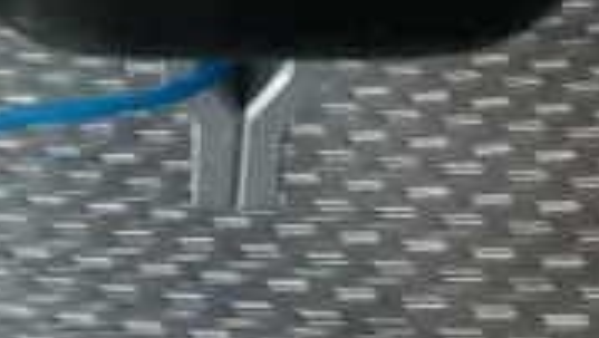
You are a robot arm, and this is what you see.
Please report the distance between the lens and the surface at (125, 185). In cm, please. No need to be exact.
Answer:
Around 32 centimetres
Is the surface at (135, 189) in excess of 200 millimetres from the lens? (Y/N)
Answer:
Y
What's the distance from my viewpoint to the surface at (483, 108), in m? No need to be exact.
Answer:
Around 0.35 metres
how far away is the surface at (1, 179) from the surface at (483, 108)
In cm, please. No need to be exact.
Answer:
Around 16 centimetres
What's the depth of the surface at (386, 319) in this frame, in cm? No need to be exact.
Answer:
Around 30 centimetres
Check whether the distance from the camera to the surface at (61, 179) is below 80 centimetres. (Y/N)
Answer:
Y
